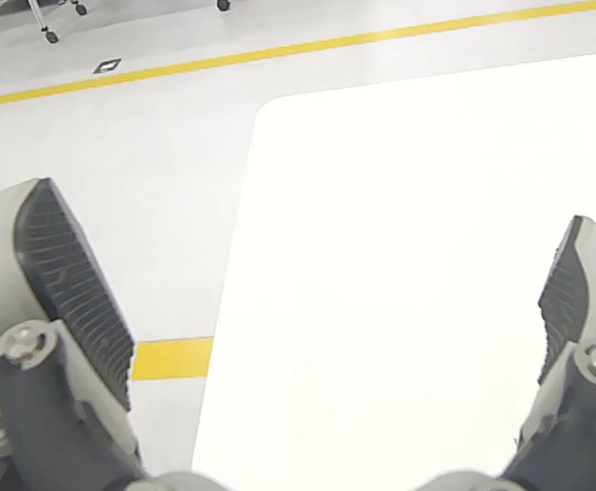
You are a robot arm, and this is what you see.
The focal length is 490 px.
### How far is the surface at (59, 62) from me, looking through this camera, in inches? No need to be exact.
102 inches

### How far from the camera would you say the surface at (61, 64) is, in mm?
2561 millimetres

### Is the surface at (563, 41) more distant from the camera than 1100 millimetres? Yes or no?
yes

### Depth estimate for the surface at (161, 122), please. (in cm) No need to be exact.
194 centimetres

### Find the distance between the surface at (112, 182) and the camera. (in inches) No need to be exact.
69 inches

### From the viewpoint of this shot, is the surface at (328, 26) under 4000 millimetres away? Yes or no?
yes

